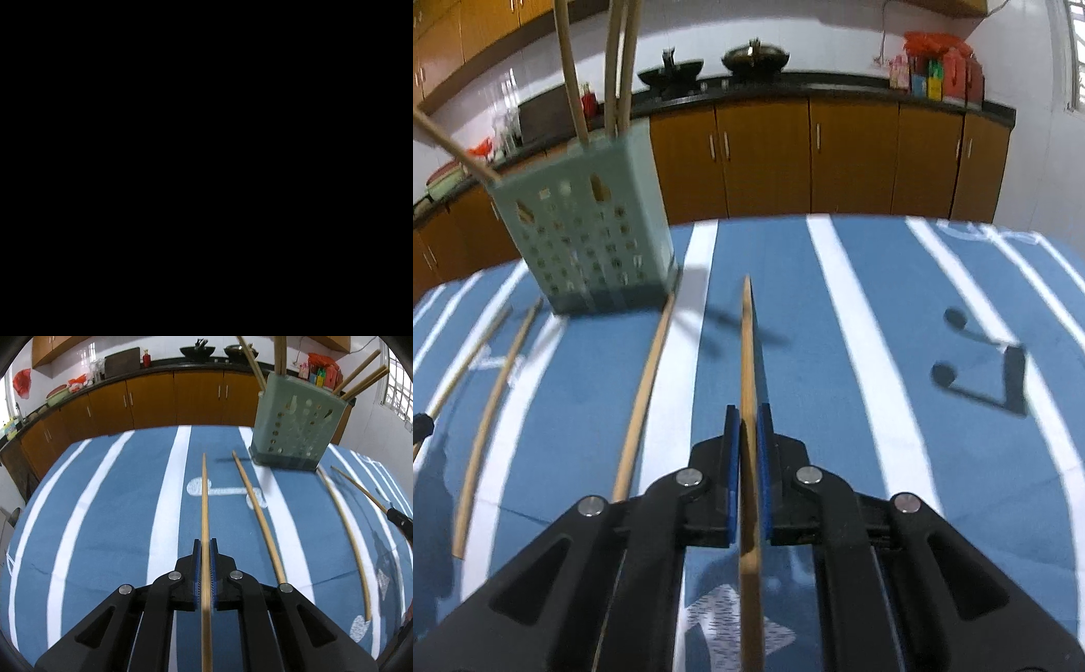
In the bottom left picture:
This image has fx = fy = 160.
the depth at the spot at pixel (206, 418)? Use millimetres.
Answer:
1234mm
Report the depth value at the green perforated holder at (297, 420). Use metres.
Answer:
0.18m
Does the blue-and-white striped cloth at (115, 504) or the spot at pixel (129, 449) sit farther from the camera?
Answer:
the spot at pixel (129, 449)
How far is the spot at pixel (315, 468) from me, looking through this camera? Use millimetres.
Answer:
241mm
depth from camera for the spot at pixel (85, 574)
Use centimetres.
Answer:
12cm
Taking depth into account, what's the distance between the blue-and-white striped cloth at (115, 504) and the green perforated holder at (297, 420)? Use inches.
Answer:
11in
